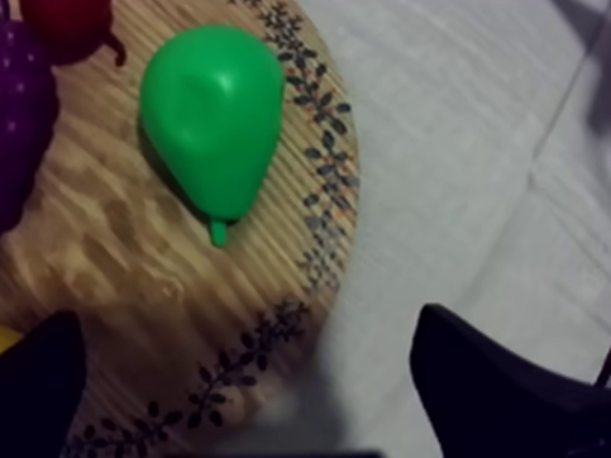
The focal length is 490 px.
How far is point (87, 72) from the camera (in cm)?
26.0
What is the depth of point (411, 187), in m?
0.261
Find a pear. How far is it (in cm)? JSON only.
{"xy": [211, 114], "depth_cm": 19.7}
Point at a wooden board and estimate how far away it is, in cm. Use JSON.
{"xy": [135, 299], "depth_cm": 24.4}
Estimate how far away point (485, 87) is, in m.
0.275
